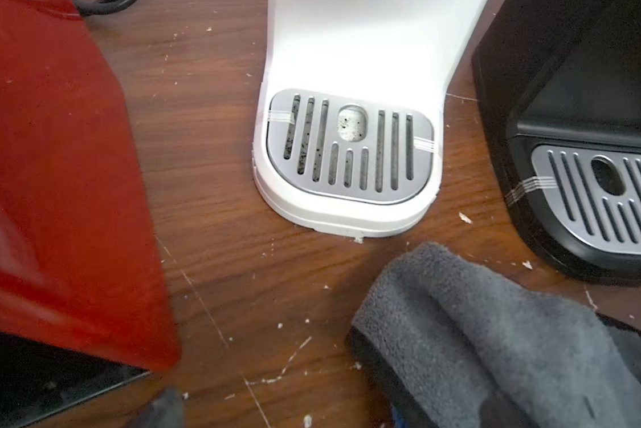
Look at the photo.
forward end effector travel left to the grey cloth near 470,336	41 mm
sideways offset of the grey cloth near 470,336 from fingertips	right by 55 mm
